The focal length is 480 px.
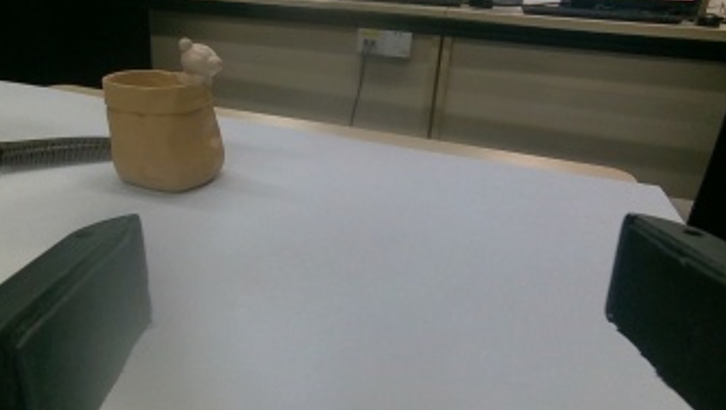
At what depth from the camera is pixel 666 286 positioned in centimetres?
7.9

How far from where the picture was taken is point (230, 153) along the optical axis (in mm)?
420

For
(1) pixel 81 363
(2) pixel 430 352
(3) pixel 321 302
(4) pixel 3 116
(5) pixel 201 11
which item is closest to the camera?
(1) pixel 81 363

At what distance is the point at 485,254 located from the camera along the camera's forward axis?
0.30 m

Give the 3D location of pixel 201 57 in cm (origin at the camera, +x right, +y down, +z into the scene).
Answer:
(-11.8, -10.7, 33.6)

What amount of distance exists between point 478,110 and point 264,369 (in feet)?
4.66

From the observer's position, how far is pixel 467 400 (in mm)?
197

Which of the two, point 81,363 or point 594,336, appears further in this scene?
point 594,336

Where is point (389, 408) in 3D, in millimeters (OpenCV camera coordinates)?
(10, 81, 190)

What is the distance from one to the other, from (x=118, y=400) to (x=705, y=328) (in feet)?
0.63

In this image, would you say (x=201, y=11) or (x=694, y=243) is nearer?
(x=694, y=243)

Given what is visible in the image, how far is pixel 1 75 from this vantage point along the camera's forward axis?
1.11 m

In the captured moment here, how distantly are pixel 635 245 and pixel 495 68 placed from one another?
1.47 metres

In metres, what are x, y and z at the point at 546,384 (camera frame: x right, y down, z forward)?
(0.078, 0.077, 0.207)

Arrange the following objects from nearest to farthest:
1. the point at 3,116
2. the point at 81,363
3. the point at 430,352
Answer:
the point at 81,363, the point at 430,352, the point at 3,116

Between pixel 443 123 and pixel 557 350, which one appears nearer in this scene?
pixel 557 350

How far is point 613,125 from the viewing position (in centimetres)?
142.7

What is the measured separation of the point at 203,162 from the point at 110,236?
0.28 metres

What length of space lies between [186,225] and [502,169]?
270 mm

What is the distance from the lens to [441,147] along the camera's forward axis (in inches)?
21.32

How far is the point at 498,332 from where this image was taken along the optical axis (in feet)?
0.77

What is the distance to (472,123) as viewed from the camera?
5.034 ft

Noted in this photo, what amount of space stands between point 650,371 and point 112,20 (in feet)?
5.09
